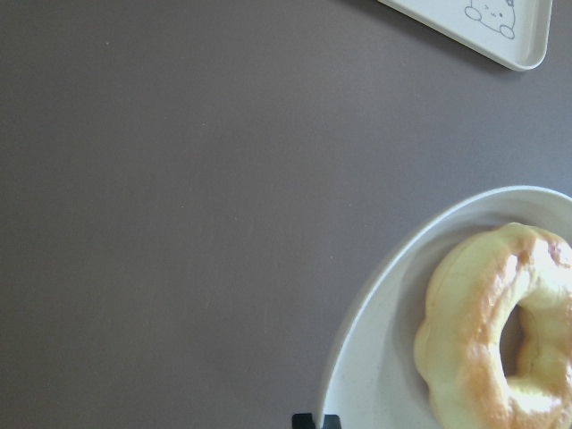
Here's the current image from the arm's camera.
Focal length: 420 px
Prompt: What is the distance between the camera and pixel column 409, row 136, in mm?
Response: approximately 341 mm

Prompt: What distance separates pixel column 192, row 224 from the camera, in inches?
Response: approximately 10.9 in

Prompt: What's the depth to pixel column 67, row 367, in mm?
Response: approximately 245 mm

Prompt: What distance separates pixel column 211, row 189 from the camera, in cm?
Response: approximately 28.4 cm

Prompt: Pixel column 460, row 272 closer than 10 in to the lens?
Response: yes

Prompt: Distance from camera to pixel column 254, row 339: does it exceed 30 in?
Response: no

